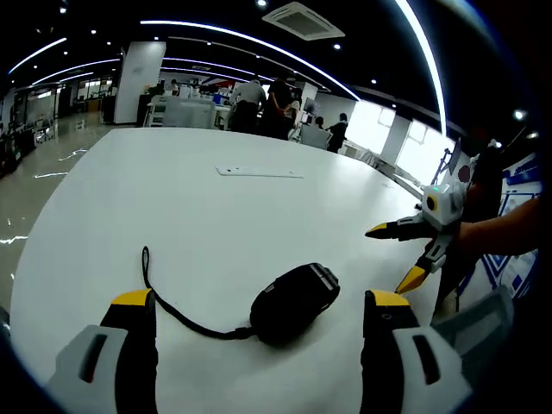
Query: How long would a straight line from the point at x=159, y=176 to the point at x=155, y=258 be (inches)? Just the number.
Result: 9.5
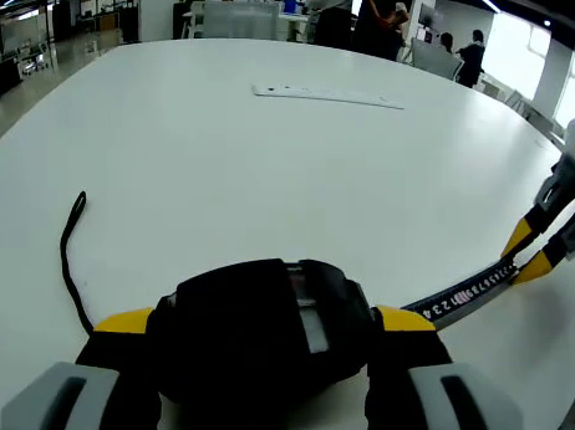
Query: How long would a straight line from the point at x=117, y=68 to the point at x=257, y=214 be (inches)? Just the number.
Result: 21.6
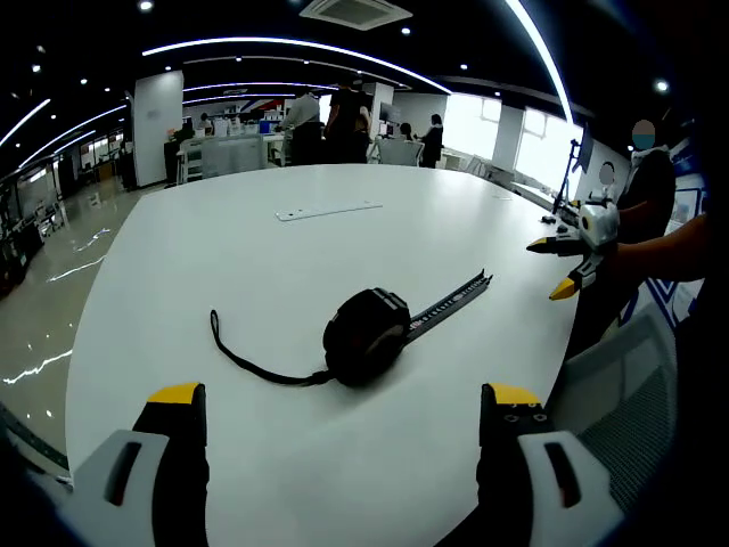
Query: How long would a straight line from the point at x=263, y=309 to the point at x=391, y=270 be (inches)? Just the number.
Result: 8.2
